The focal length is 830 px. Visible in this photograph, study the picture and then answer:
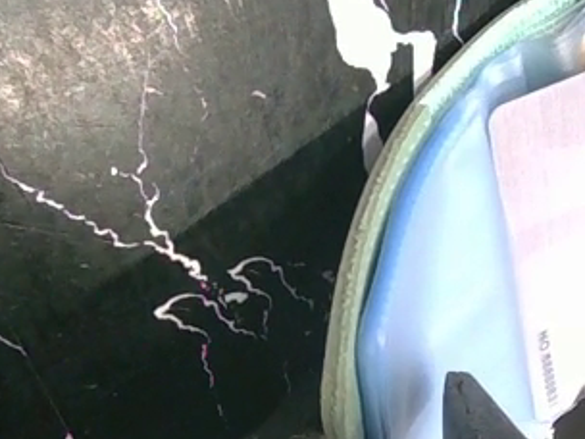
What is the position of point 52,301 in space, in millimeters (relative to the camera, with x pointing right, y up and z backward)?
(-31, -11, -114)

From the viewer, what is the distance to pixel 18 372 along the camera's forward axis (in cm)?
11.3

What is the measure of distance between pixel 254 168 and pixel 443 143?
0.033 m

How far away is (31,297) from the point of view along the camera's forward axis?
4.40 inches

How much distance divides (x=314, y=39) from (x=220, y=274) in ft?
0.125

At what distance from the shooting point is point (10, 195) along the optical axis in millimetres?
107

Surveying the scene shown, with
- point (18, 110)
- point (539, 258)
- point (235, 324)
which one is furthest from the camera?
point (539, 258)

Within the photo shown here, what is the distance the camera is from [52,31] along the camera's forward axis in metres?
0.105

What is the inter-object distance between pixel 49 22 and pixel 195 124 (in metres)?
0.024

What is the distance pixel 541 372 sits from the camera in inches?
6.84

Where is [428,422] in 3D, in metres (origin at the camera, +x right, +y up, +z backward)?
(0.026, -0.038, -0.153)

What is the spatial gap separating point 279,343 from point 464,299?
36 mm

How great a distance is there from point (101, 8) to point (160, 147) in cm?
1.9

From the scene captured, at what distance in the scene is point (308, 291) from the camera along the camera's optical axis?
141mm

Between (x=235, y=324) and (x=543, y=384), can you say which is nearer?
(x=235, y=324)

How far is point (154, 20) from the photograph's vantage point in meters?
0.112

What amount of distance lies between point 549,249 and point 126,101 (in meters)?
0.088

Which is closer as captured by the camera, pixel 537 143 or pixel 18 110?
pixel 18 110

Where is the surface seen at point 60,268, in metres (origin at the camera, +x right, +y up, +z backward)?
(-0.030, -0.007, -0.113)

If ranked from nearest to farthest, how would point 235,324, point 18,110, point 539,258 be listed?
point 18,110
point 235,324
point 539,258

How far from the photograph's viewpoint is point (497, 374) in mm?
165

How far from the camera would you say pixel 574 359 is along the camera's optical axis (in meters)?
0.178

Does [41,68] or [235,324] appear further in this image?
[235,324]
